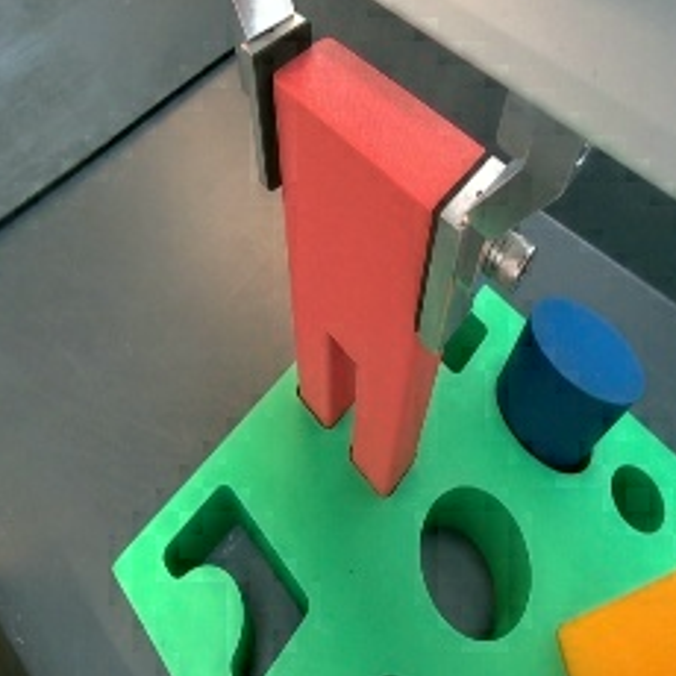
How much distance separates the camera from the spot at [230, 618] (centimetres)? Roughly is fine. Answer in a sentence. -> The spot at [230, 618] appears at a camera distance of 20 centimetres.
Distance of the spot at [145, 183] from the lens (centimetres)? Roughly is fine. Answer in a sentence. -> The depth at the spot at [145, 183] is 37 centimetres.
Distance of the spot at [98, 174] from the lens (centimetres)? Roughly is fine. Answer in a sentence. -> Along the camera's viewing axis, the spot at [98, 174] is 37 centimetres out.
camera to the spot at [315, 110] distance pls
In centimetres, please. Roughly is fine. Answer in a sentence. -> The camera is separated from the spot at [315, 110] by 12 centimetres.
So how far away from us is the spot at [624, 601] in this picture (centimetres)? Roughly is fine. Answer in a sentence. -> Seen from the camera, the spot at [624, 601] lies at a depth of 17 centimetres.
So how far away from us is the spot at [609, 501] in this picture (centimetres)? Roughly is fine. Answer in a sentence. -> In this image, the depth of the spot at [609, 501] is roughly 23 centimetres.
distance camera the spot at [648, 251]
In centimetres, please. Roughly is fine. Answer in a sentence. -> The distance from the camera to the spot at [648, 251] is 35 centimetres.
